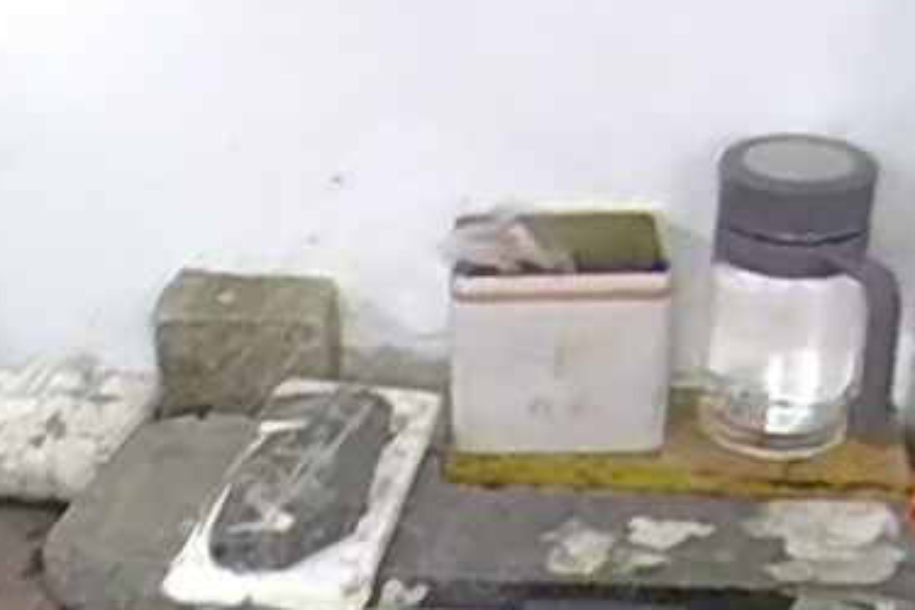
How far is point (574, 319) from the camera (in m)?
0.85
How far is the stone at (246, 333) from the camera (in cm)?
95.9
